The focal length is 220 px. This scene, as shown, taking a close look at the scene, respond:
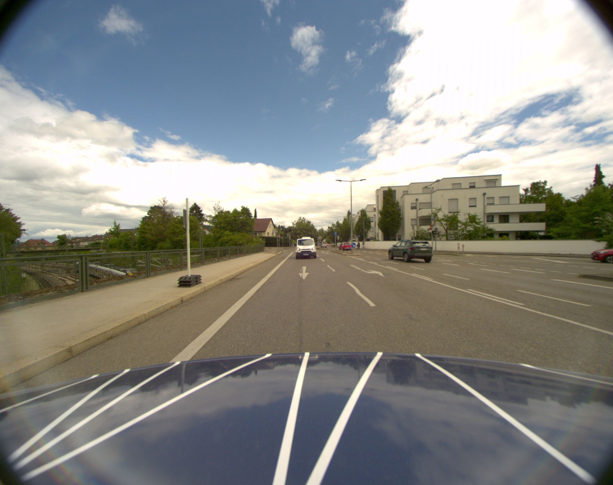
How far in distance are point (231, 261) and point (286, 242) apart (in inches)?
1934

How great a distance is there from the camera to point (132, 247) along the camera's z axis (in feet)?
260

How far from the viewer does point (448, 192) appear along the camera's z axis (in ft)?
116

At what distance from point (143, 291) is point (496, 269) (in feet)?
57.3

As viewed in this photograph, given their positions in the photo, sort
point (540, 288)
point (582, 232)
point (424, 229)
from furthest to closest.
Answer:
point (424, 229) > point (582, 232) > point (540, 288)

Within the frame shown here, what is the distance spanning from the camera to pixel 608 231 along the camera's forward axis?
21977mm

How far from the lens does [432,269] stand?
12.5 meters

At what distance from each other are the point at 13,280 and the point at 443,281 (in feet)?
41.4

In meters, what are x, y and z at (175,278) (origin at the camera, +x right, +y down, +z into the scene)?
(-5.91, 1.49, 9.65)

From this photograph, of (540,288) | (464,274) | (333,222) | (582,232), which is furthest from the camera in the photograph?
(333,222)

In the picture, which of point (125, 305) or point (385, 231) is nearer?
point (125, 305)

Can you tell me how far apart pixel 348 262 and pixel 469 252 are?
75.9 feet

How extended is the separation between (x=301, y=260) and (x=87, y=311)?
15.0 m

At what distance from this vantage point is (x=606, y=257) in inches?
604

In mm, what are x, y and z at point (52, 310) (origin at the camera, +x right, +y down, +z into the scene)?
(-6076, 1562, 5127)

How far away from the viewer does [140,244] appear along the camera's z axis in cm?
7176

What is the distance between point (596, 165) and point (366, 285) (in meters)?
59.7

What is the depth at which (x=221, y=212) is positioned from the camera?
4589cm

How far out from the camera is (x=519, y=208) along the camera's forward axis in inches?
1291

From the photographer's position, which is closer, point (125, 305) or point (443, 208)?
point (125, 305)

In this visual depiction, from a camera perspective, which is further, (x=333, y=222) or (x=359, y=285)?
(x=333, y=222)

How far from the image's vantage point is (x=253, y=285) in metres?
8.91

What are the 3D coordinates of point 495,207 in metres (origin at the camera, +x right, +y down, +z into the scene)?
(29.00, -5.77, 33.33)
